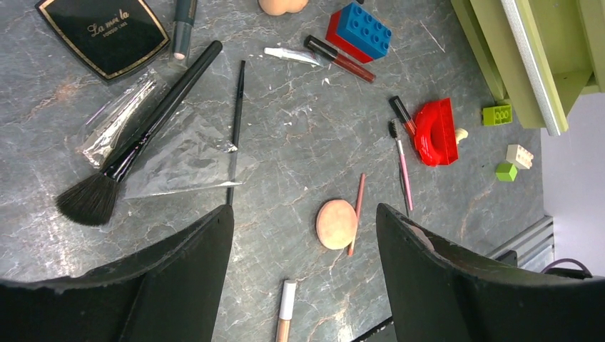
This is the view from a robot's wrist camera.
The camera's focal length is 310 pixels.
I'm aiming for the dark compact @ (110, 30): left or right from here?
[1] right
[2] left
[2] left
Along the tool's pointing axis, how far past the tip is the dark compact @ (110, 30)?
[1] 0.069 m
[2] 0.147 m
[3] 0.101 m
[4] 0.215 m
[2] 0.147 m
Is the big black brush @ (87, 202) inside 0.37 m of the manipulator's finger tips?
[1] No
[2] Yes
[2] Yes
